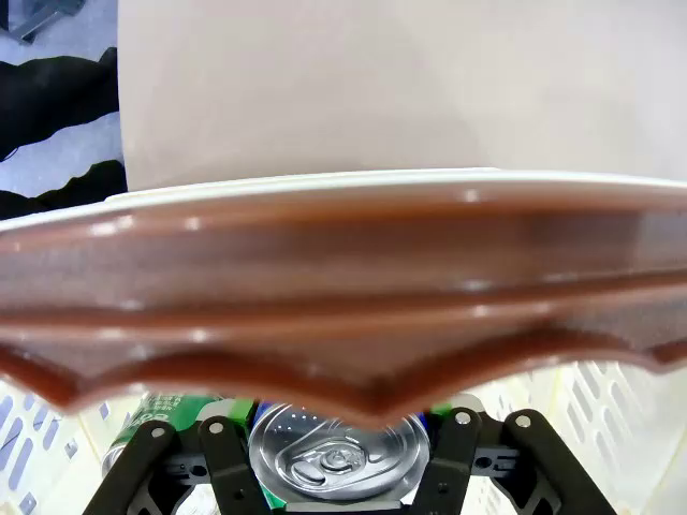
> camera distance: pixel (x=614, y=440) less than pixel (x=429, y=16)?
yes
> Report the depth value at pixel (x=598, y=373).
4.8 inches
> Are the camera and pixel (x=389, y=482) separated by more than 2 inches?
yes
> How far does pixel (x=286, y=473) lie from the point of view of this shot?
4.1 inches
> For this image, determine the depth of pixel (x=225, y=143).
8.4 inches
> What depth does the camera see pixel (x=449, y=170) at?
8.6 inches
